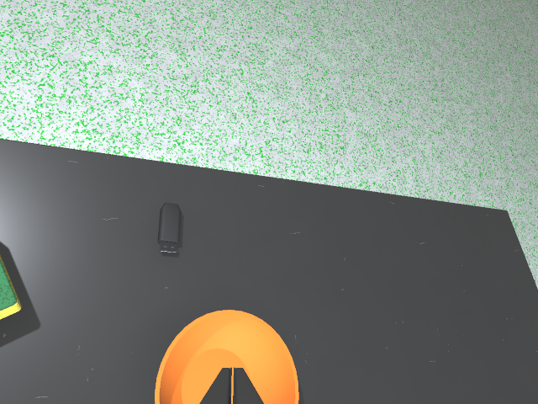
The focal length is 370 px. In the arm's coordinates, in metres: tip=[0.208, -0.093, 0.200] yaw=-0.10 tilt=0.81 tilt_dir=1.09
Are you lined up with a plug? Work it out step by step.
Plug: pixel (169, 227)
Where the gripper would land, going straight down: (165, 377)
Error right in the image ≈ -0.007 m
Error up in the image ≈ 0.118 m
Image right, in the arm's axes = (cos(yaw), sin(yaw)) = (cos(-0.10), sin(-0.10)) = (0.995, -0.100)
Image up, in the arm's axes = (-sin(yaw), cos(yaw)) = (0.100, 0.995)
Move = error right * image right + error up * image up = -0.007 * (0.995, -0.100) + 0.118 * (0.100, 0.995) = (0.005, 0.118) m
Target = tip + move = (0.208, -0.093) + (0.005, 0.118) = (0.213, 0.025) m
Length of the move = sqrt(0.005^2 + 0.118^2) = 0.118 m
Lined up (within 0.02 m)? 0.118 >= 0.02, so no
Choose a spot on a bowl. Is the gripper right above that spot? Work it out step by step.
Bowl: pixel (226, 349)
Where the gripper would land, going straight down: (165, 377)
Error right in the image ≈ 0.052 m
Error up in the image ≈ 0.021 m
Image right, in the arm's axes = (cos(yaw), sin(yaw)) = (cos(-0.10), sin(-0.10)) = (0.995, -0.100)
Image up, in the arm's axes = (-sin(yaw), cos(yaw)) = (0.100, 0.995)
Move = error right * image right + error up * image up = 0.052 * (0.995, -0.100) + 0.021 * (0.100, 0.995) = (0.054, 0.016) m
Target = tip + move = (0.208, -0.093) + (0.054, 0.016) = (0.262, -0.077) m
Length of the move = sqrt(0.054^2 + 0.016^2) = 0.056 m
Lined up (within 0.02 m)? 0.056 >= 0.02, so no
